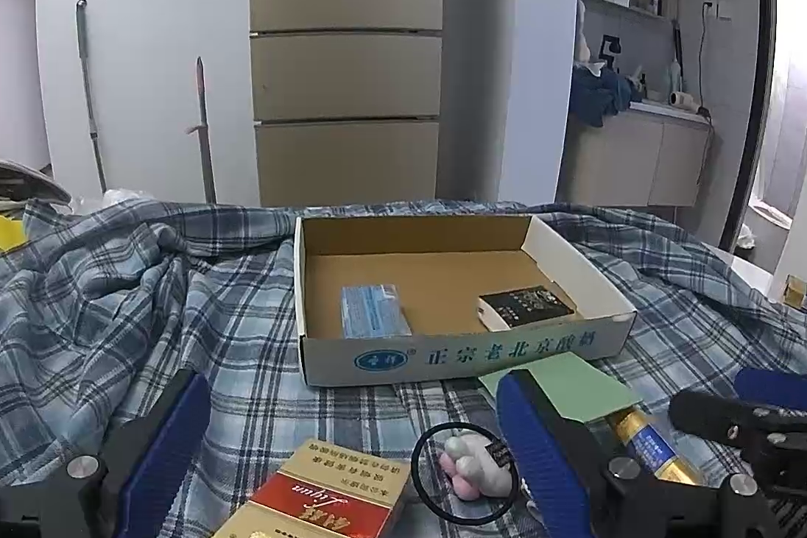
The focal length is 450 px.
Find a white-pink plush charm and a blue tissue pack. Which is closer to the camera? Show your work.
White-pink plush charm: at (473, 468), depth ≈ 18.3 cm
Blue tissue pack: at (375, 311), depth ≈ 30.4 cm
Comparison: 18.3 < 30.4
Answer: white-pink plush charm
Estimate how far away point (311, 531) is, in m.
0.149
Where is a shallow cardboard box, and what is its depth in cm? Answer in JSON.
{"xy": [450, 358], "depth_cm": 26.9}
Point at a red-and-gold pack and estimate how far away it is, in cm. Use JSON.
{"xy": [311, 531], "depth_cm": 14.9}
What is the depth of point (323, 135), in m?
1.215
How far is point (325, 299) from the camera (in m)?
0.363
